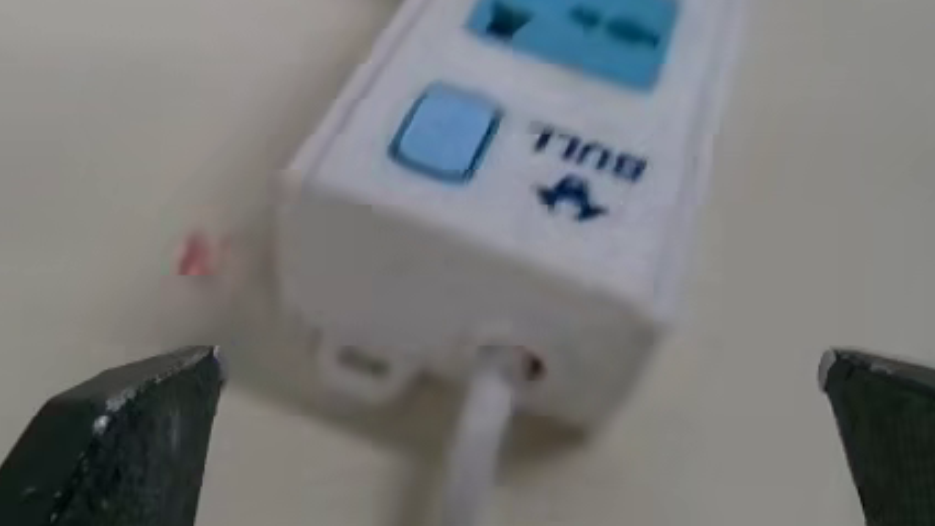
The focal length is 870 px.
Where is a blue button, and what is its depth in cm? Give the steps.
Pixel: (445, 135)
Edge pixels: (410, 115), (485, 152)
Size in pixels = sqrt((485 - 410)^2 + (152 - 115)^2) = 84 px
Real size ≈ 1.2 cm
Depth = focal length * real size / size in pixels = 870 * 1.2 / 84 = 12.4 cm
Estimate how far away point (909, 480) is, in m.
0.08
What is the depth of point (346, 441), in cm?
13.4
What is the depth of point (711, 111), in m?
0.15
